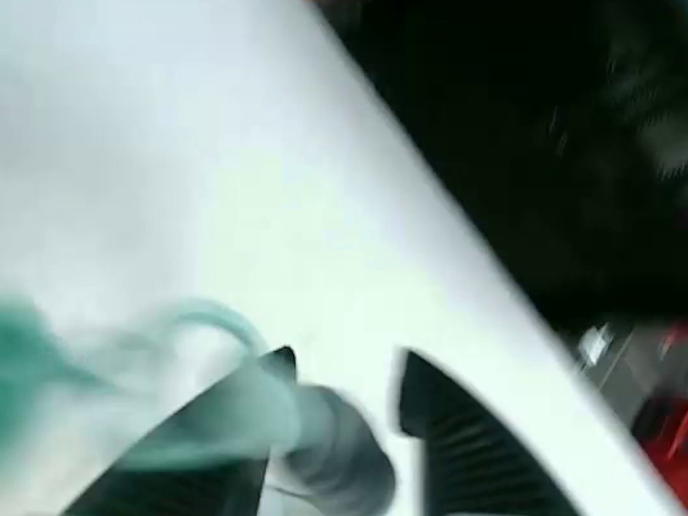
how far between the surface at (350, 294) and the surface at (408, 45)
approximately 0.274 m

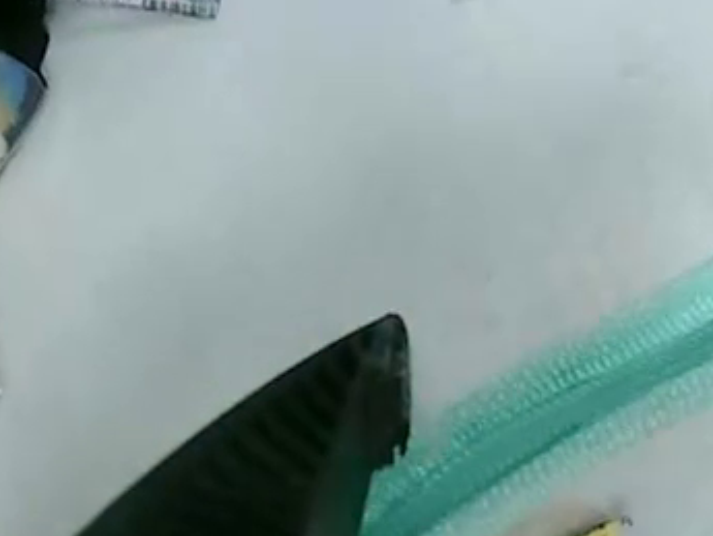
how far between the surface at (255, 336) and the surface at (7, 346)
approximately 0.128 m

